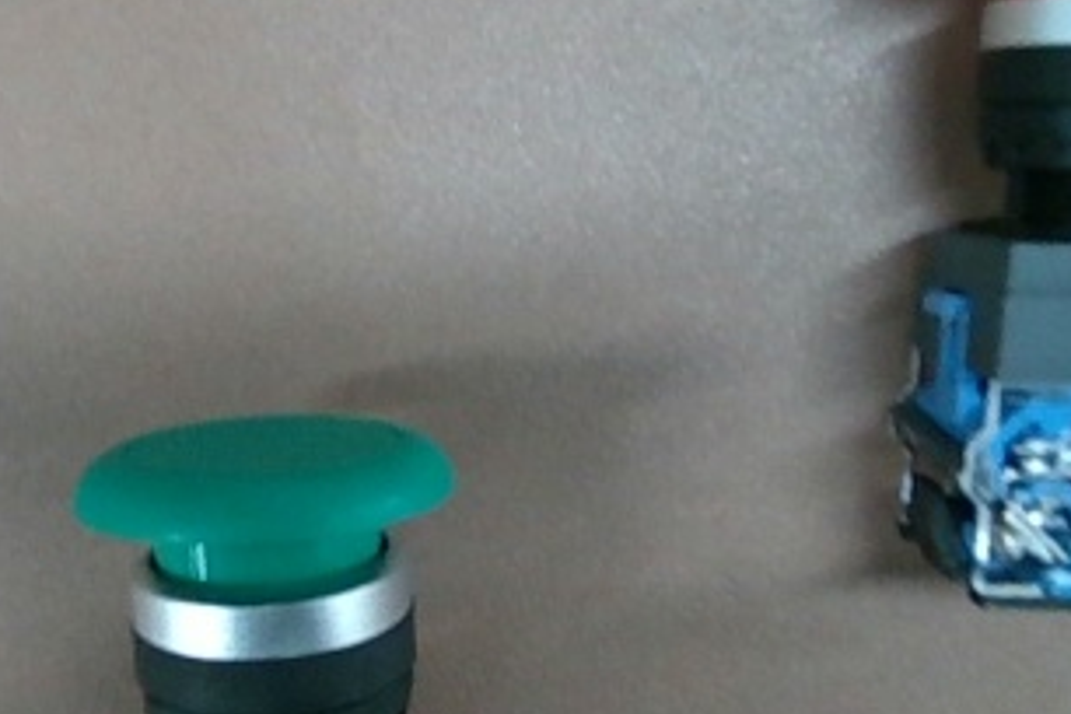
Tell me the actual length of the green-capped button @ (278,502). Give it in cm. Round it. 4
